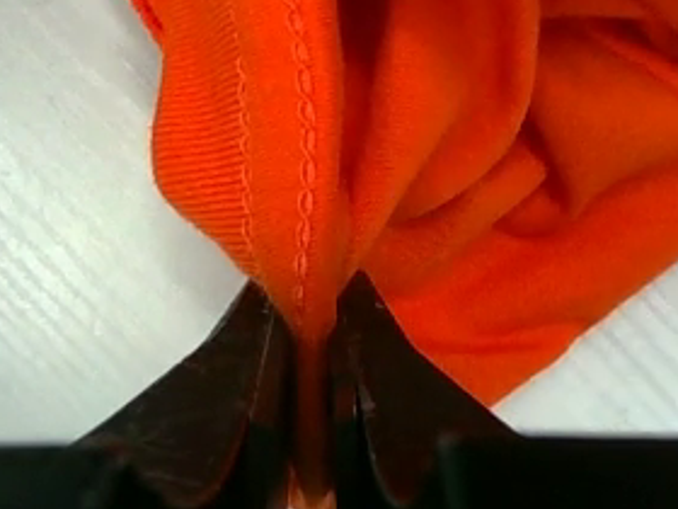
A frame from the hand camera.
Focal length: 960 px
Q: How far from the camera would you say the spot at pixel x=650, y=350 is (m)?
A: approximately 0.181 m
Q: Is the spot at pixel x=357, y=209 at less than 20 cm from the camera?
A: yes
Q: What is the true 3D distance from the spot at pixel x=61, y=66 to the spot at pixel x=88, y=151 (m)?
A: approximately 0.017 m
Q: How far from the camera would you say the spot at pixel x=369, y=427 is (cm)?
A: approximately 8.6 cm
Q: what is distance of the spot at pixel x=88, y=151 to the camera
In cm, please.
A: approximately 17.6 cm
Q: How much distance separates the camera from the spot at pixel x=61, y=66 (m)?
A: approximately 0.174 m
